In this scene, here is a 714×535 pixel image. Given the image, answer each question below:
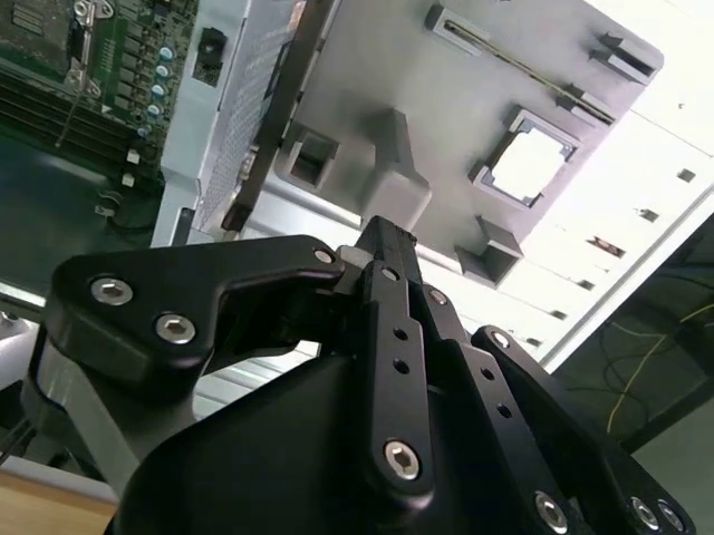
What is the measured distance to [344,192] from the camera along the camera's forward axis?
14.36 inches

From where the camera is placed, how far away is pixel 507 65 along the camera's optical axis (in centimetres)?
30.9

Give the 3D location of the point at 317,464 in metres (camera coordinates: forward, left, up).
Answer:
(0.066, 0.006, -0.030)

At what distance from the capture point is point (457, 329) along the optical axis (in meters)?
0.118

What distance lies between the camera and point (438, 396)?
9.4cm

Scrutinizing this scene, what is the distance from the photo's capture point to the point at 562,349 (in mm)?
451

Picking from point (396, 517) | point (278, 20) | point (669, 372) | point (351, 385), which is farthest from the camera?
point (669, 372)

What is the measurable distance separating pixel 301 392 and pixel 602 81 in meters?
0.335

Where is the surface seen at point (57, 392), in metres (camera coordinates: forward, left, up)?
(0.076, 0.052, -0.022)

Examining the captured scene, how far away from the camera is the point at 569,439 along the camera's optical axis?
0.096m

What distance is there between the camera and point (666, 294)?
1.349 m

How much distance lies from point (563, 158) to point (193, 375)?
0.331 meters

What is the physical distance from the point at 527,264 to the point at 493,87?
16.4 centimetres

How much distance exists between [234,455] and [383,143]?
25.9 cm

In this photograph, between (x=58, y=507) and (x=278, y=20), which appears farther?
(x=58, y=507)

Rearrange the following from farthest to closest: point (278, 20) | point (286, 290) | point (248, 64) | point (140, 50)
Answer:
point (140, 50), point (278, 20), point (248, 64), point (286, 290)

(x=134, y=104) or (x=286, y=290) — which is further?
(x=134, y=104)

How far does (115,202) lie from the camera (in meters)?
0.334

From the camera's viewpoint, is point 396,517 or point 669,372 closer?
point 396,517

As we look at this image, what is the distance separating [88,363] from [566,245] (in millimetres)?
395

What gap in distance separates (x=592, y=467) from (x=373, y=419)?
5.2 centimetres

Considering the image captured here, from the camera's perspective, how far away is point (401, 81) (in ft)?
1.041

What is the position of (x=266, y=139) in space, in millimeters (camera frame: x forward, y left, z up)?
(331, 67, 93)
